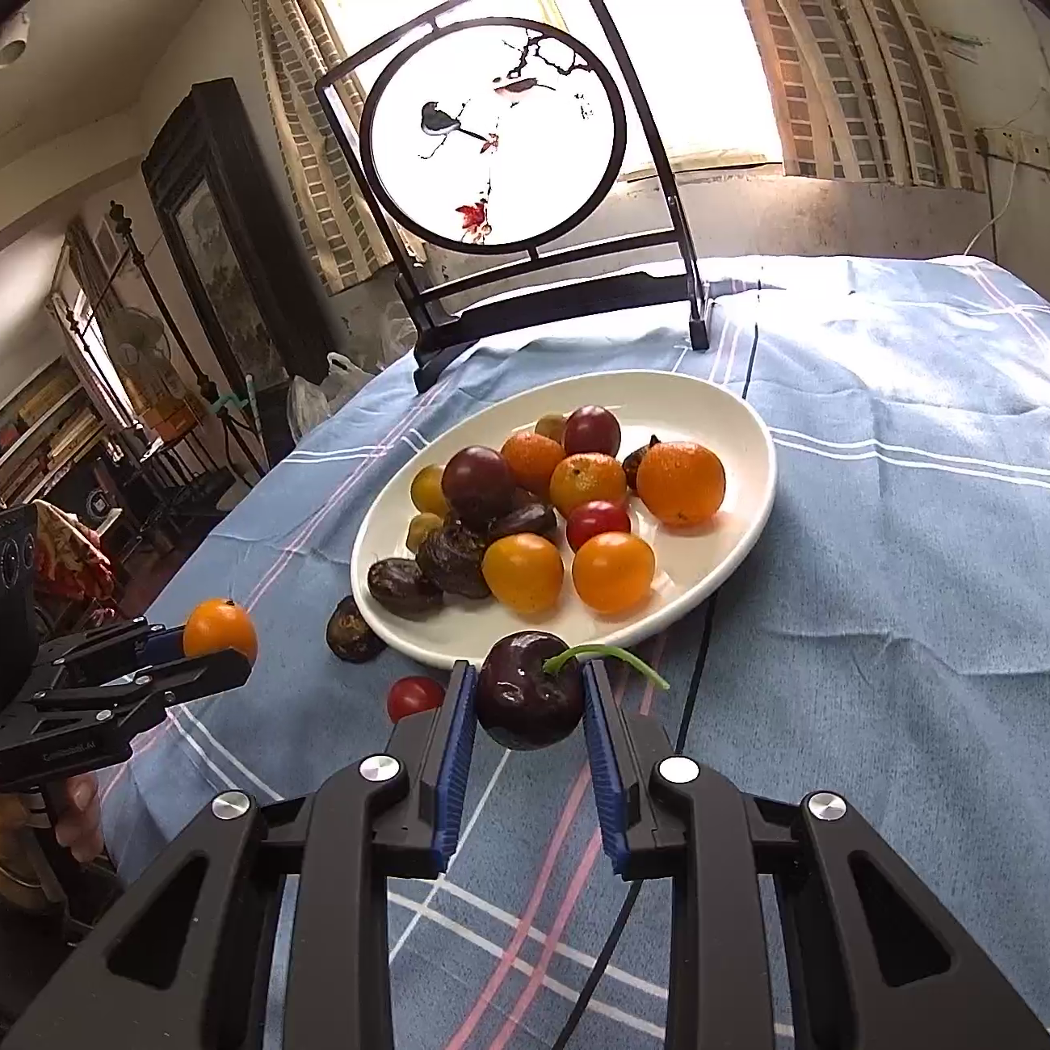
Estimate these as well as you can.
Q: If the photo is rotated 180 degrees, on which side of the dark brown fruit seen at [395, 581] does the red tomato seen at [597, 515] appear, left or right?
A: left
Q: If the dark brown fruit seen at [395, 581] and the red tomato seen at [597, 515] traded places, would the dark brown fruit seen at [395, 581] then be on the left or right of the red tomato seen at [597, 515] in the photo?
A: right
